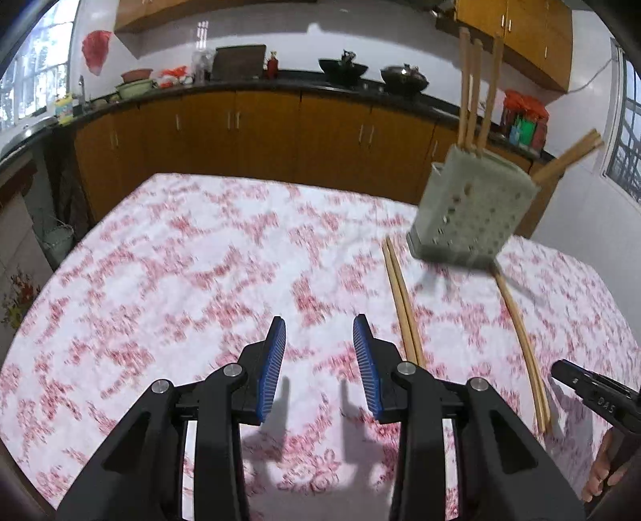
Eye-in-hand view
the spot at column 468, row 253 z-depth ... 275 mm
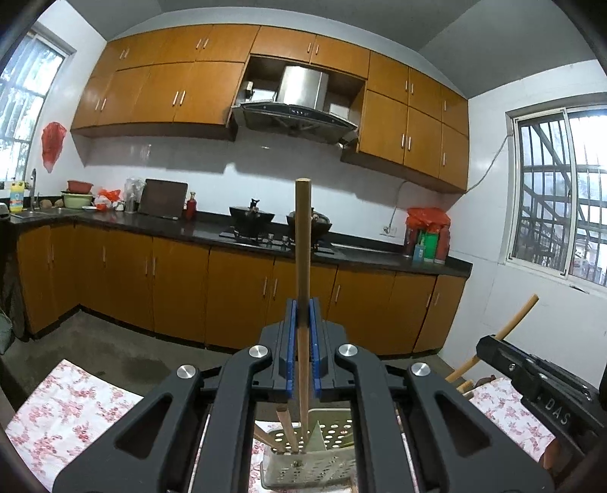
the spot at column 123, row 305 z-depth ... 1221 mm
